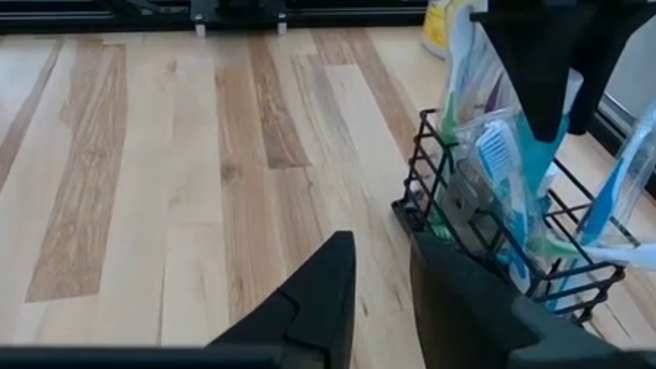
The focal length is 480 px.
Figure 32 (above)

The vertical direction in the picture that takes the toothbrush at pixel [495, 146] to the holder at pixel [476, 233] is down.
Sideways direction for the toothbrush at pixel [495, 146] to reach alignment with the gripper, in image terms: left.
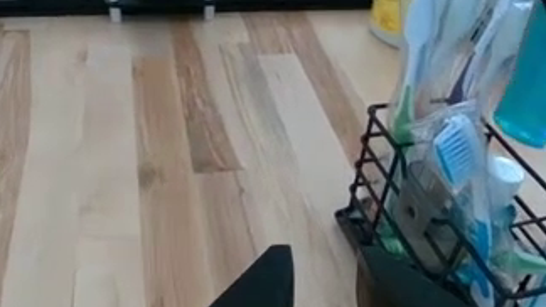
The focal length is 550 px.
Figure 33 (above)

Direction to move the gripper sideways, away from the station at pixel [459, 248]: left.
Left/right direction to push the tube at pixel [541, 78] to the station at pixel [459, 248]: left.
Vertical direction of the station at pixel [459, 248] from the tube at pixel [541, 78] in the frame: down
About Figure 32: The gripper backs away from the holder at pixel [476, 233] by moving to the left.
